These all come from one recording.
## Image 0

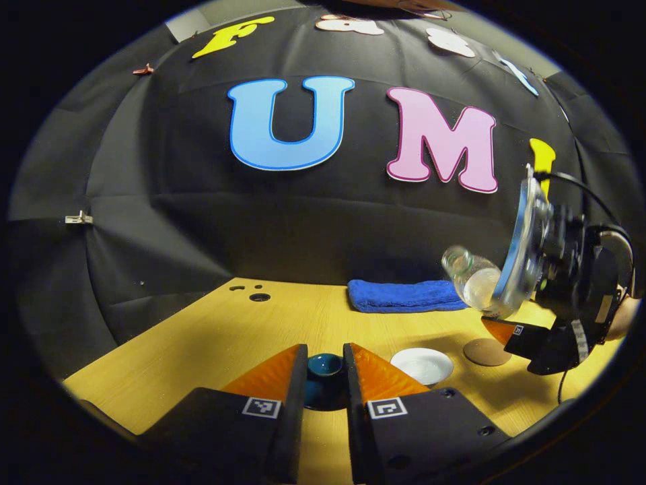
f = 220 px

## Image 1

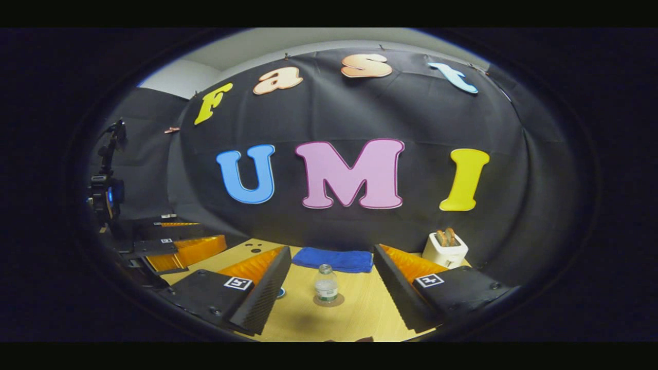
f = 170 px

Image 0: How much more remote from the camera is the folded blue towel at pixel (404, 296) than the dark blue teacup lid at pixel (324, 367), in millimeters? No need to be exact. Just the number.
366
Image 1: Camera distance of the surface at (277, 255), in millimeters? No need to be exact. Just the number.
127
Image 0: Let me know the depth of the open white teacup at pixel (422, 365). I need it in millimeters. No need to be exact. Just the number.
189
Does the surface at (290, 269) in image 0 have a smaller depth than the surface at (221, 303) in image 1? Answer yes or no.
no
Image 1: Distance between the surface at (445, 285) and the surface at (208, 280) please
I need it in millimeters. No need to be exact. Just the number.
131
